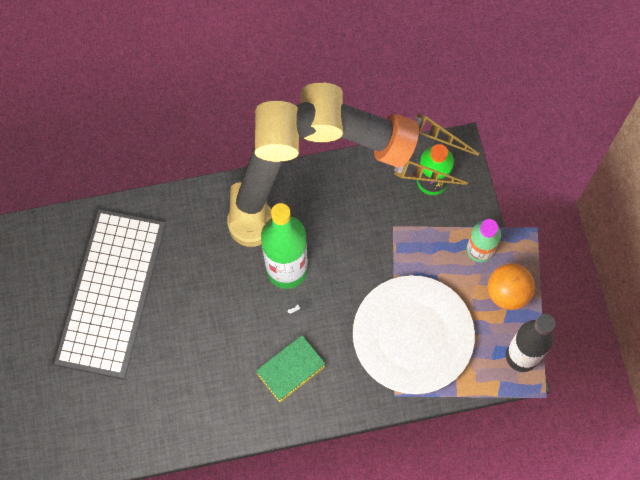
Q1. Order the keyboard at x=110, y=294 and the spot at pixel x=297, y=91 by distance to the camera: which is closest? Tell me briefly.
A1. The keyboard at x=110, y=294, by the look of it.

Q2. In this photo, does the bottle at x=531, y=343 lie less than 3.3 meters from the point the shot was taken from? (Y/N)
A2. Y

Q3. I'm checking: the plate at x=413, y=334 further than 4 meters from the camera? (Y/N)
A3. N

Q4. Give me the depth of the spot at pixel x=233, y=447. Tell me briefly.
A4. About 1.98 meters from the camera.

Q5. Estimate depth: the spot at pixel x=91, y=308. Tell me briefly.
A5. Estimated at 2.05 meters.

Q6. For this image, determine the depth of the spot at pixel x=358, y=322. Answer in a sentence.
A6. That's 2.04 meters.

